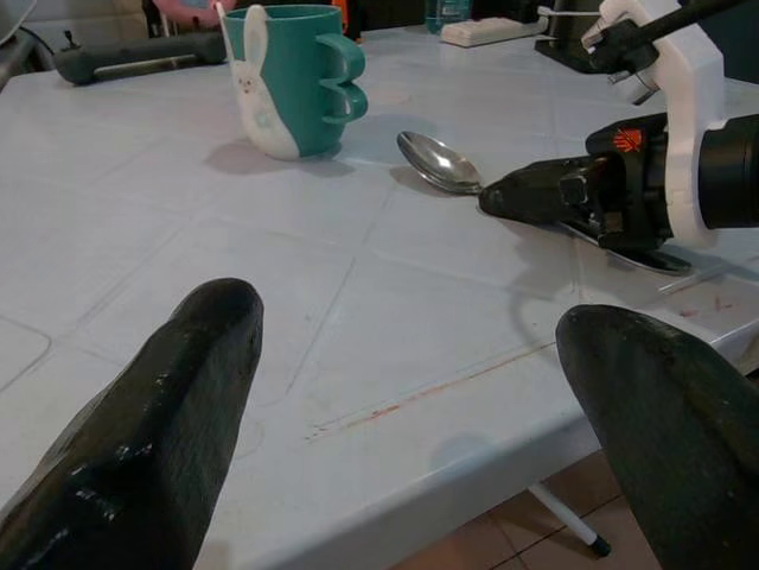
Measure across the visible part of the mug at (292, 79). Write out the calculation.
Real size ≈ 9.0 cm
Endpoints: (235, 90), (364, 67)
Size in the image = √((364 − 235)² + (90 − 67)²) = 131 px
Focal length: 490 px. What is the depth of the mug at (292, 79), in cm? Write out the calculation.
Distance from the camera = focal length × real size / size in the image = 490 × 9.0 / 131 = 33.7 cm
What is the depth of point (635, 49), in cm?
19.1
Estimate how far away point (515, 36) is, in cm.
75.4
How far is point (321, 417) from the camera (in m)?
0.18
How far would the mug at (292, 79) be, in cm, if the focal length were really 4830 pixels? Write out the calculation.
Distance from the camera = focal length × real size / size in the image = 4830 × 9.0 / 131 = 331.8 cm
